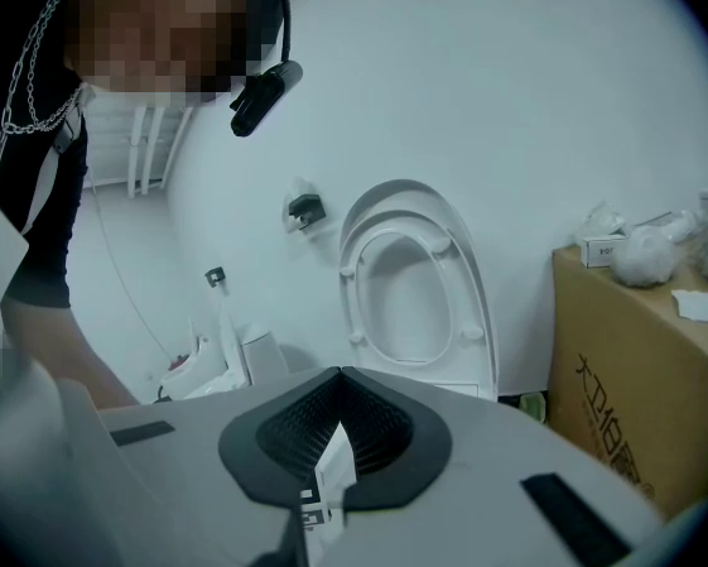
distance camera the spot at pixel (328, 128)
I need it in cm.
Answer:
It's roughly 60.1 cm from the lens.
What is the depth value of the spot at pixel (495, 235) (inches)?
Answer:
Maybe 19.1 in.
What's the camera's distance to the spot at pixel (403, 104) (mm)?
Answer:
459 mm, roughly.
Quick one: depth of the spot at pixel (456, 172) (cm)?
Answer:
That's 47.7 cm.
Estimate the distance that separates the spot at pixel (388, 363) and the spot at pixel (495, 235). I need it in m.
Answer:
Looks like 0.478 m.
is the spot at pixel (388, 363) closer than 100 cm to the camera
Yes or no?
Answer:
Yes
